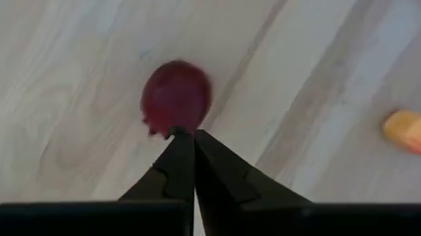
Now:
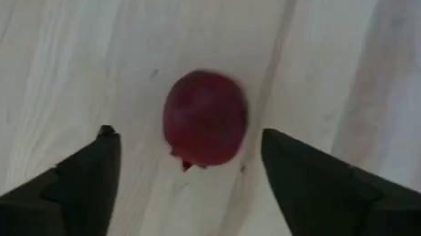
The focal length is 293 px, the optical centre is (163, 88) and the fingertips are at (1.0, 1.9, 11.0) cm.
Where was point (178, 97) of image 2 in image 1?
[160, 79]
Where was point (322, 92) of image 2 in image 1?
[272, 101]
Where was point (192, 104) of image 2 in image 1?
[169, 86]
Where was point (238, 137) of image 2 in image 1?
[198, 119]
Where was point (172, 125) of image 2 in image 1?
[149, 99]
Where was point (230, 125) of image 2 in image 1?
[195, 109]
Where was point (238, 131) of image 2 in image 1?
[199, 115]
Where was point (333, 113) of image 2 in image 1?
[275, 119]
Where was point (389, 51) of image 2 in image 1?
[327, 83]
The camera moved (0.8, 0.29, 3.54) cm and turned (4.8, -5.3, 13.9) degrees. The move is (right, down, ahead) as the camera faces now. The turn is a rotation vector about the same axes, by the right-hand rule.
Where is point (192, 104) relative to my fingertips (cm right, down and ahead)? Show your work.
Match in image 1: (169, 86)
Lens distortion: small
Corrected for the turn = (169, 86) rotated by (-4.8, 5.3, -13.9) degrees = (198, 106)
Disparity in x = 198 - 192 = 6 px, too small to triangulate
Estimated depth ≈ 13.1 cm
Right of the camera = (x - centre x) · depth / focal length = (192 - 163) · 13.1 / 293 = 1.3 cm
Down from the camera = (y - centre y) · depth / focal length = (104 - 88) · 13.1 / 293 = 0.7 cm
From the fingertips = (right, down, depth) - fingertips = (1.3, 0.7, 13.1) - (1.0, 1.9, 11.0) = (0.3, -1.2, 2.1) cm
Would closing now pinch that exact spot? no
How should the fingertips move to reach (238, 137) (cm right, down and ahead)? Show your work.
Match in image 1: (198, 119)
Lens distortion: small
Corrected for the turn = (198, 119) rotated by (-4.8, 5.3, -13.9) degrees = (236, 132)
Disparity in y = 132 - 137 = -5 px, too small to triangulate
Estimated depth ≈ 13.2 cm
Right of the camera = (x - centre x) · depth / focal length = (238 - 163) · 13.2 / 293 = 3.4 cm
Down from the camera = (y - centre y) · depth / focal length = (137 - 88) · 13.2 / 293 = 2.2 cm
From the fingertips = (right, down, depth) - fingertips = (3.4, 2.2, 13.2) - (1.0, 1.9, 11.0) = (2.4, 0.3, 2.2) cm
Would closing now pinch that exact spot? no
